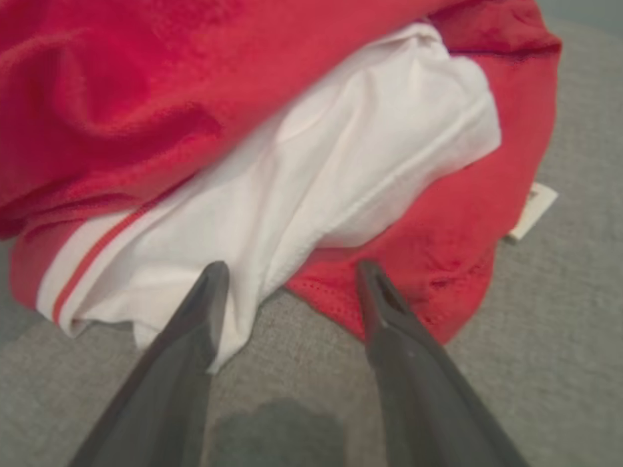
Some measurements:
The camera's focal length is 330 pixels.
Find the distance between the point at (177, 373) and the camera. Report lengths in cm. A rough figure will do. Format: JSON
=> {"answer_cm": 6}
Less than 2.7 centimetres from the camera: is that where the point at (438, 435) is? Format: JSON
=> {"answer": false}
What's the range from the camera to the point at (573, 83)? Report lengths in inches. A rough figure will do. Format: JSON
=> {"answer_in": 6}
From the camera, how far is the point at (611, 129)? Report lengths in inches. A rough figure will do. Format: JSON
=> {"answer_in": 5}
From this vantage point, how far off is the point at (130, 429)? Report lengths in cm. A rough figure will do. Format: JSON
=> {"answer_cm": 5}
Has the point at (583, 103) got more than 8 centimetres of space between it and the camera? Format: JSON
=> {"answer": true}
